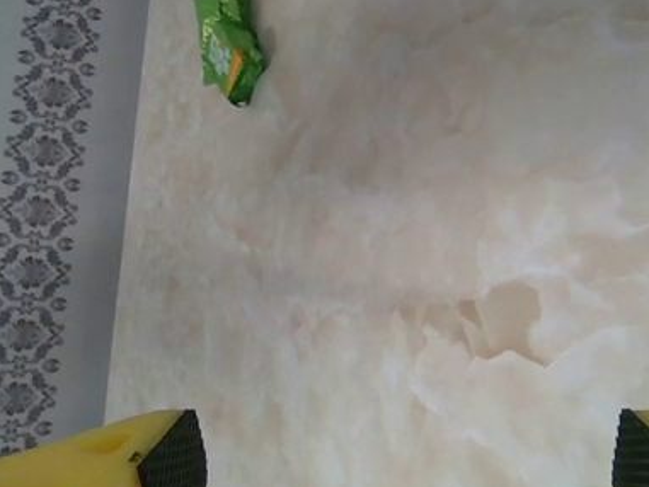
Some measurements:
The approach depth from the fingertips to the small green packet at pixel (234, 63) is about 338 mm.
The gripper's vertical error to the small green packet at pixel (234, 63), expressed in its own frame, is 37 mm down.
